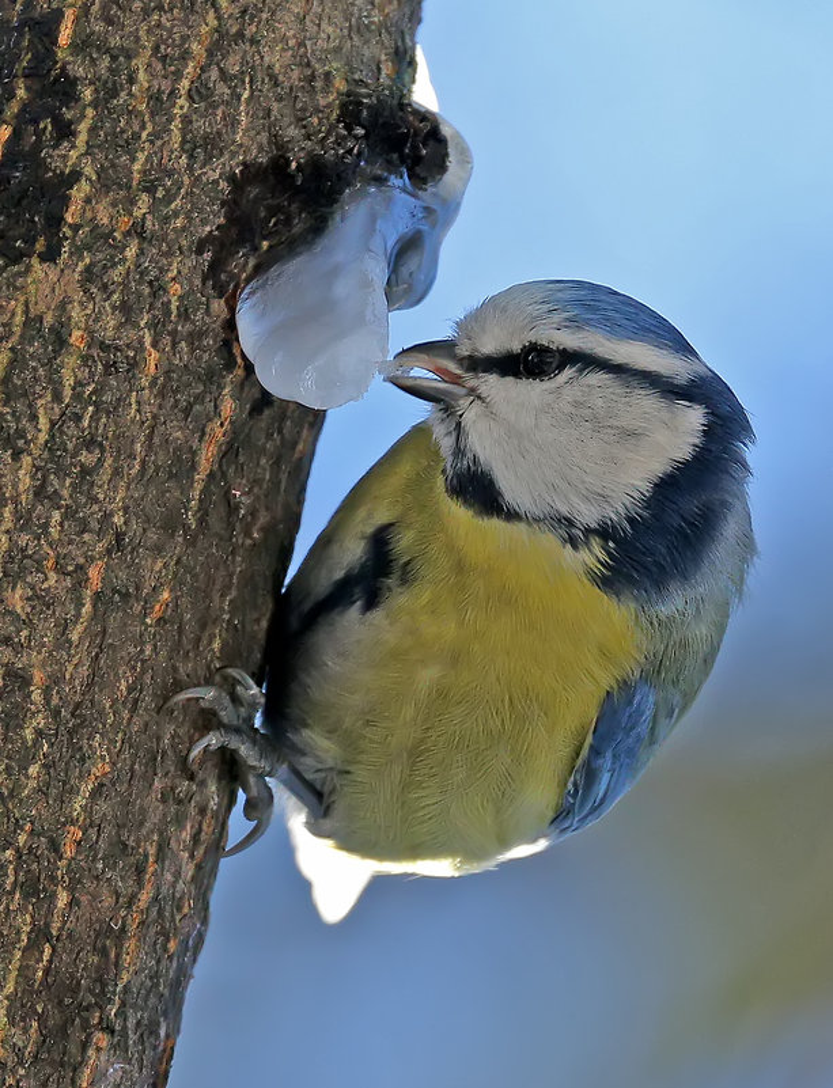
Q: The blue tit bird located at x=503, y=595: how wide (centimetres)? Return JSON.
A: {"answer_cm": 4.9}
Q: What's the overall length of the ice chunk located at x=351, y=284 (centimetres)? Return JSON.
A: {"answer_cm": 3.7}
